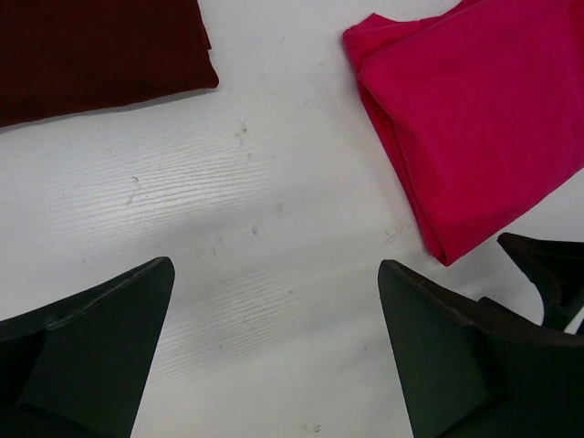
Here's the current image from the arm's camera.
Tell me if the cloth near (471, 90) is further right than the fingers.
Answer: yes
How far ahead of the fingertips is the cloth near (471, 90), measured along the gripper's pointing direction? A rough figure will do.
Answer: approx. 9in
